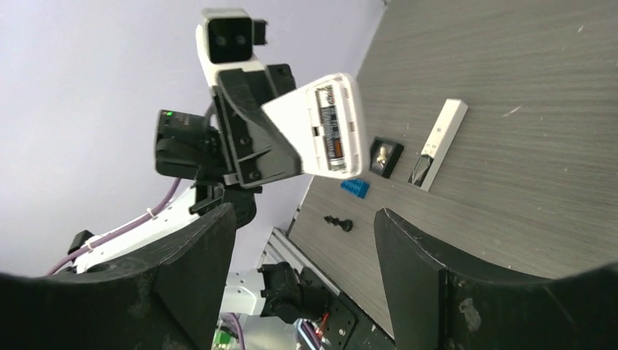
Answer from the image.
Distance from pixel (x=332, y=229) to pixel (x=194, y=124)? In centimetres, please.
approx 42.3 centimetres
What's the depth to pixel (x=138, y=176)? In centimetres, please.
Looks like 71.0 centimetres.
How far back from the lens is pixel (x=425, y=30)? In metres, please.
I'd estimate 0.658 metres.
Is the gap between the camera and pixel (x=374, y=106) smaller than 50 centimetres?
no
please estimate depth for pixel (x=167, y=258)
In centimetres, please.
About 8.2 centimetres.
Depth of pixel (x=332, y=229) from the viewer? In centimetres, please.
Approximately 68.5 centimetres.
